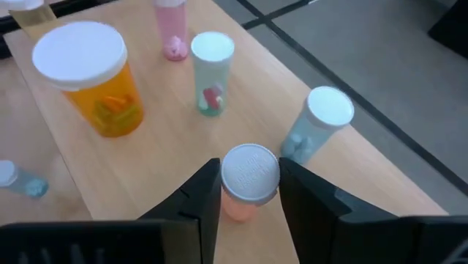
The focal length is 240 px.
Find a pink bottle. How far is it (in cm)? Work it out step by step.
Pixel: (166, 13)
Edges: (159, 30), (186, 29)
Span in pixels = sqrt((186 - 159)^2 + (30 - 29)^2) = 27 px
Physical span ≈ 2.1 cm
Distance = focal length * physical span / span in pixels = 240 * 2.1 / 27 = 18.7 cm
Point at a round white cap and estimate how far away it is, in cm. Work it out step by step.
Pixel: (329, 107)
Edges: (307, 96), (350, 121)
Span in pixels = sqrt((350 - 307)^2 + (121 - 96)^2) = 50 px
Physical span ≈ 2.5 cm
Distance = focal length * physical span / span in pixels = 240 * 2.5 / 50 = 12.0 cm
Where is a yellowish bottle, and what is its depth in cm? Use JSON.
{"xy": [31, 13], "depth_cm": 16.0}
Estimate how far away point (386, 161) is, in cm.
18.5
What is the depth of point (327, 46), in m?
1.764
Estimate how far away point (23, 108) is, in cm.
34.1
